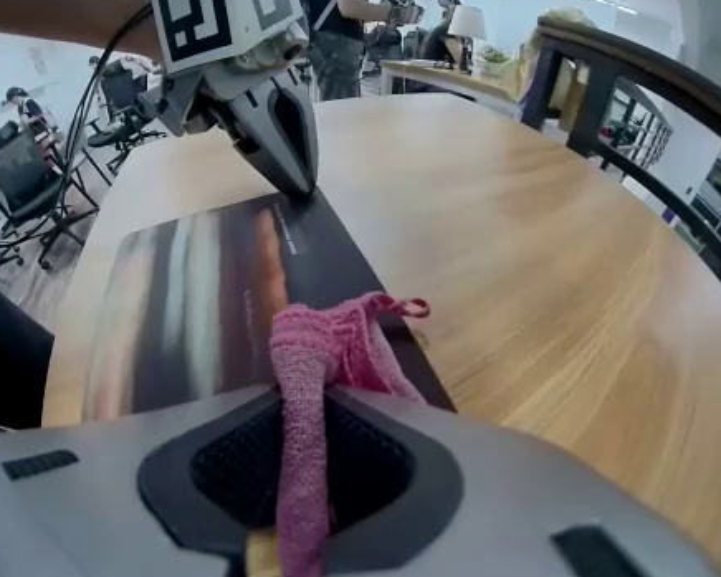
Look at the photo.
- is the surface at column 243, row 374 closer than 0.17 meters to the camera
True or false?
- true
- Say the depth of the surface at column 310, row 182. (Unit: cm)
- Its depth is about 20.7 centimeters.
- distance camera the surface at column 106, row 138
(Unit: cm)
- The surface at column 106, row 138 sits about 143.1 centimeters away.
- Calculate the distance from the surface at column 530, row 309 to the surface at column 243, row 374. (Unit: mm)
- Estimated: 186 millimeters.
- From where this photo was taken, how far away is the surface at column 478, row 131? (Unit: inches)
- About 14.9 inches.
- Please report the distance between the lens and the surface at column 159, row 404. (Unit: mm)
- Estimated at 100 millimeters.
